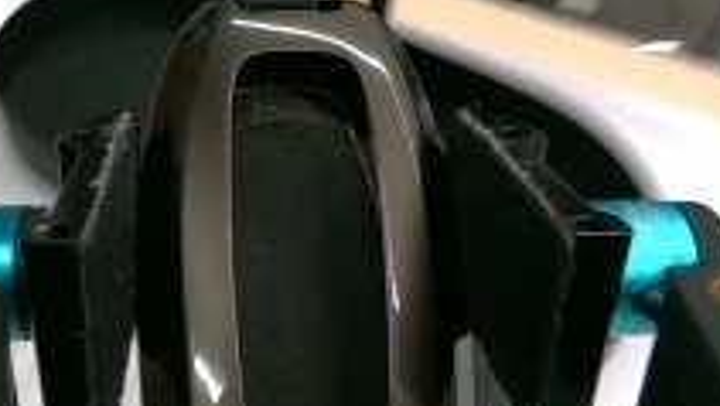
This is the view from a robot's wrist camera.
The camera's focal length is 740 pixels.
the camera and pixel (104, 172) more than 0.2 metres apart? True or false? false
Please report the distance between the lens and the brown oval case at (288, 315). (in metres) 0.095
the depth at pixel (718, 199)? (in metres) 0.343
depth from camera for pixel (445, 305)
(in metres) 0.100
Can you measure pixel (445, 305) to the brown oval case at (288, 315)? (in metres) 0.021
